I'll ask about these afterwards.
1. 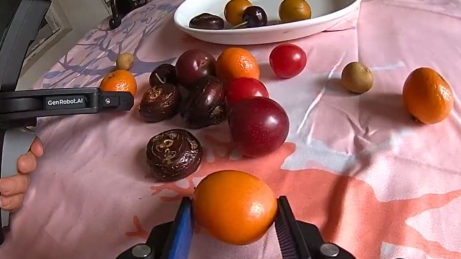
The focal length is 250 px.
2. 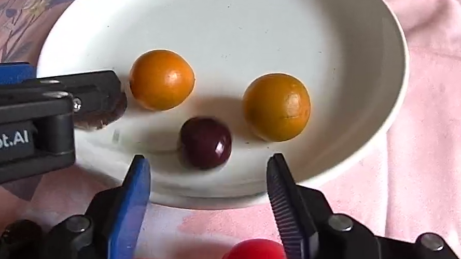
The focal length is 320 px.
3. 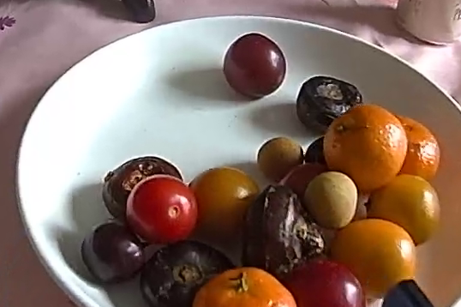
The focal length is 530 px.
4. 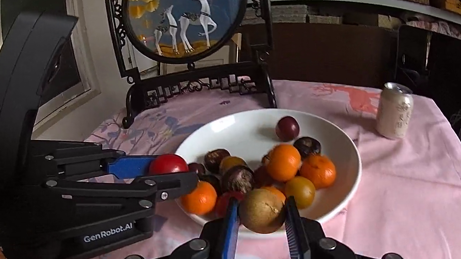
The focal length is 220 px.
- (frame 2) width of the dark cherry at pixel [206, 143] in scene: 1 in
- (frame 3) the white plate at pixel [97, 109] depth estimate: 12 in
